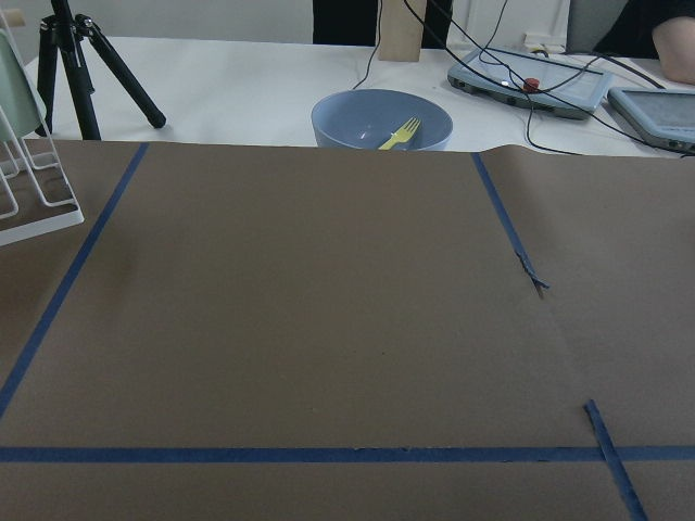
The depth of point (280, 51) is 113.9 centimetres.
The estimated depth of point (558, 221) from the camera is 52.1 centimetres.
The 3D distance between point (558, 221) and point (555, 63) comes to 71.4 centimetres.
